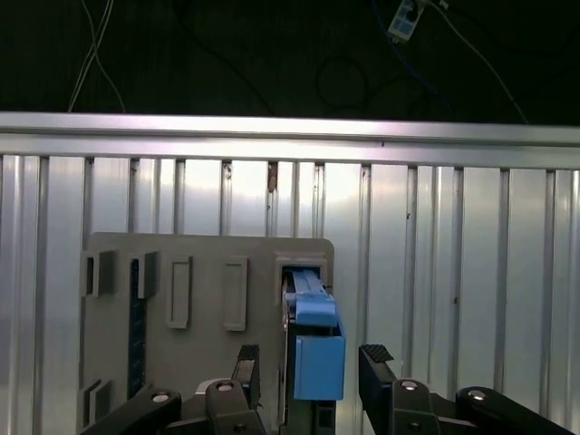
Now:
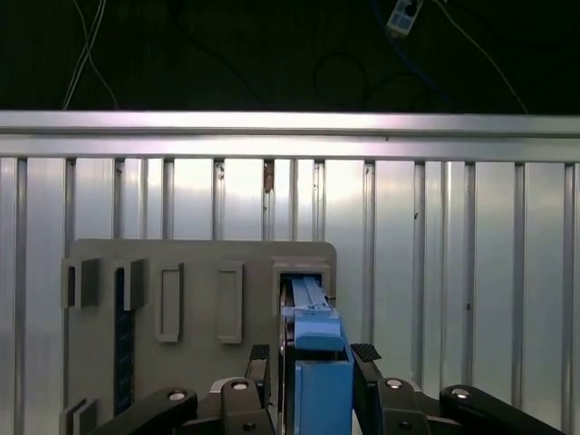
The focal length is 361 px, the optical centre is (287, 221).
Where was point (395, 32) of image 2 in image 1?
[396, 37]
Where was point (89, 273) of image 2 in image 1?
[106, 264]
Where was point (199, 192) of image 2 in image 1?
[208, 191]
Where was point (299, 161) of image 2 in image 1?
[301, 164]
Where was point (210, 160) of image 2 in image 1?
[219, 162]
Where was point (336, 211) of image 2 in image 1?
[334, 211]
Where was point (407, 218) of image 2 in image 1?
[400, 218]
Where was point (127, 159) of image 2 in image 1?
[141, 159]
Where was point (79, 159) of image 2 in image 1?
[97, 159]
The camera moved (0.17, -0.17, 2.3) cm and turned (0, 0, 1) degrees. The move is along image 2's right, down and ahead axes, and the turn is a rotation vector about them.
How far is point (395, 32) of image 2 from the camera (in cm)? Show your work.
Match in image 1: (396, 37)
Lens distortion: small
Corrected for the turn = (396, 37) rotated by (0, 0, -1) degrees = (393, 35)
Disparity in y = 35 - 32 = 3 px, too small to triangulate
Estimated depth ≈ 109.6 cm
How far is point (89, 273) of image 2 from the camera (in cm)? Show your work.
Match in image 1: (106, 264)
Lens distortion: small
Corrected for the turn = (106, 264) rotated by (0, 0, -1) degrees = (107, 267)
Disparity in x = 107 - 89 = 18 px
Pixels from centre = 107 - 287 = -180 px
Depth = (focal length * move right - pixels from centre * move ahead) / disparity = (361 * 0.17 - (-180) * 2.3) / 18 = (61.37 - (-414)) / 18 = 475.37 / 18 = 26.4 cm
